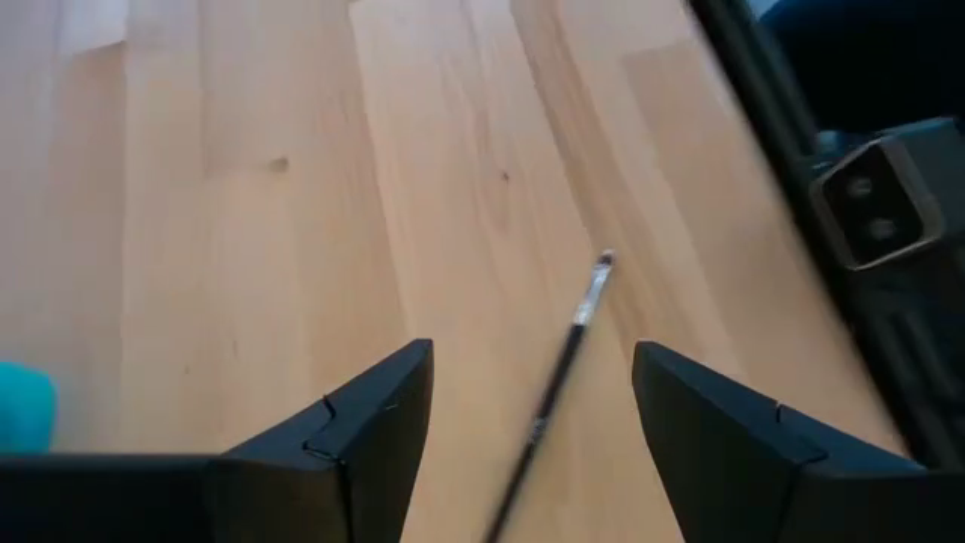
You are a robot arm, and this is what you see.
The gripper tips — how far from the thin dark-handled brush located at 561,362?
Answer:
10.8 centimetres
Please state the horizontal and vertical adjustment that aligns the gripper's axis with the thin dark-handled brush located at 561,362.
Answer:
right by 2.2 centimetres, then down by 5.3 centimetres
